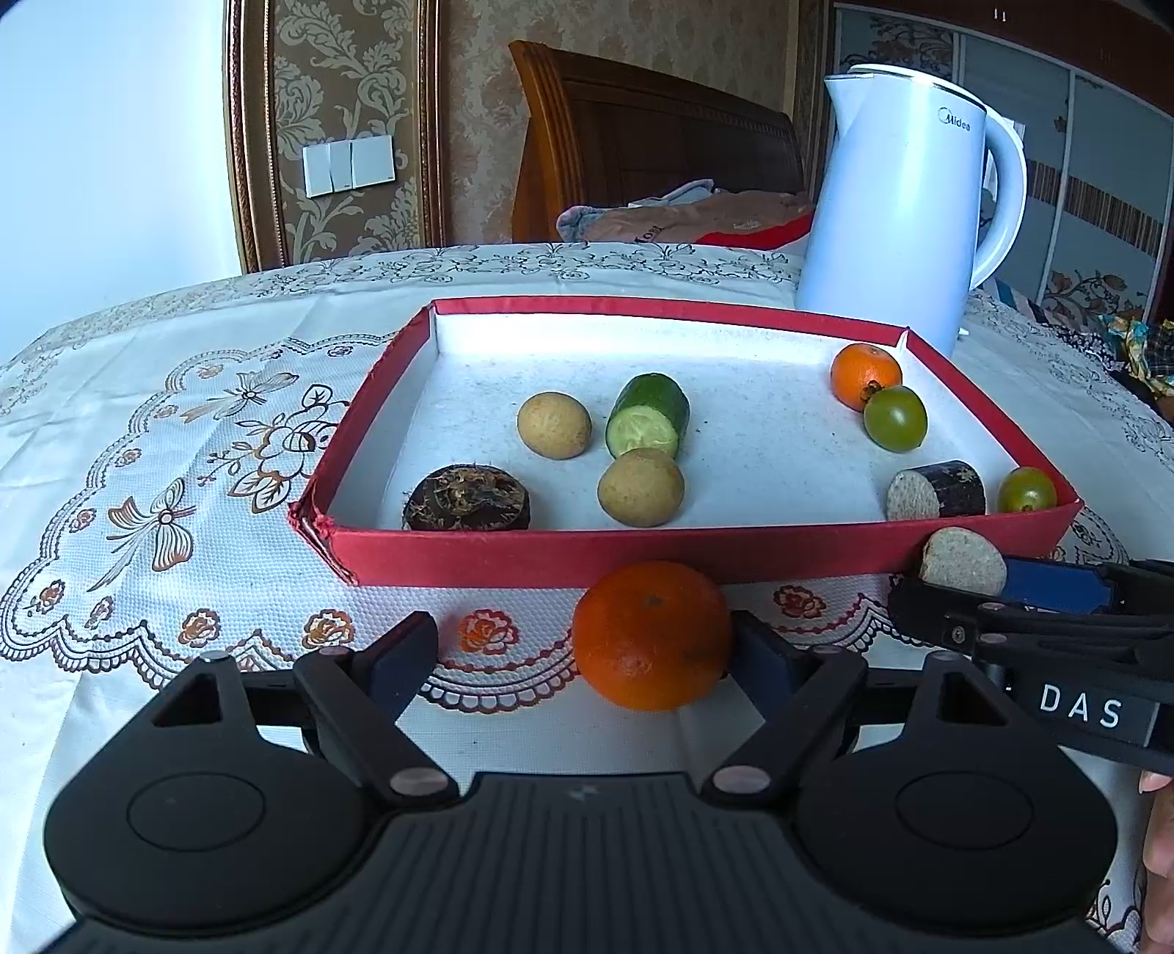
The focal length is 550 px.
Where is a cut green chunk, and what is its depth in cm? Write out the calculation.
Pixel: (650, 415)
Edge pixels: (609, 415), (688, 414)
Size in pixels = √((688 - 609)² + (415 - 414)²) = 79 px
Real size ≈ 3.4 cm
Depth = focal length · real size / size in pixels = 550 · 3.4 / 79 = 23.7 cm
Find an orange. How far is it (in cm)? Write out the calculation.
Pixel: (650, 630)
Edge pixels: (574, 649), (730, 623)
Size in pixels = √((730 - 574)² + (649 - 623)²) = 158 px
Real size ≈ 4.1 cm
Depth = focal length · real size / size in pixels = 550 · 4.1 / 158 = 14.3 cm
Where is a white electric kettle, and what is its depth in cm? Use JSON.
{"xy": [894, 230], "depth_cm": 32.7}
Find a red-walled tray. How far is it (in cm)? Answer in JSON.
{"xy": [499, 352], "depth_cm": 31.4}
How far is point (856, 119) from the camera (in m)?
0.305
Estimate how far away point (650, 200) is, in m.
1.287
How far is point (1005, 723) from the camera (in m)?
0.060
